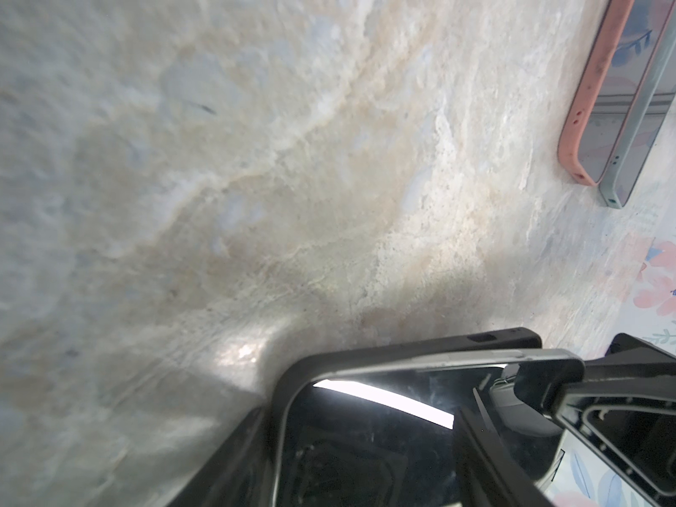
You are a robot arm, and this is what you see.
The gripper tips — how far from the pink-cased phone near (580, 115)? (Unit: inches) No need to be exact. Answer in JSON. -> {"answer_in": 8}
